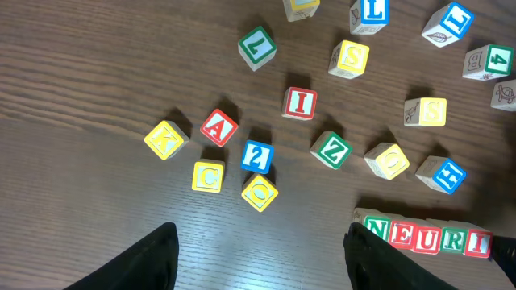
How much left-right adjustment before the fingers are lined up with the blue-framed block at <253, 166>? It comes to 0.006 meters to the left.
Hand frame: the green-faced cube at <256, 47>'s up/down offset from the tool axis? Nudge it 0.045 meters up.
Please estimate how far the green-faced cube at <256, 47> lies ahead of the gripper tips along its pointing axis. Roughly 0.214 meters ahead of the tips.
How far laterally do the gripper fingers have to travel to be aligned with the green-faced cube at <256, 47>? Close to 0.003 meters to the left.
tcp to the yellow block at <260, 192> along the approach axis, how far Looks like 0.156 meters.
How far must I push the gripper forward so the fingertips line up with the blue-framed block at <253, 166>? Approximately 0.165 meters.
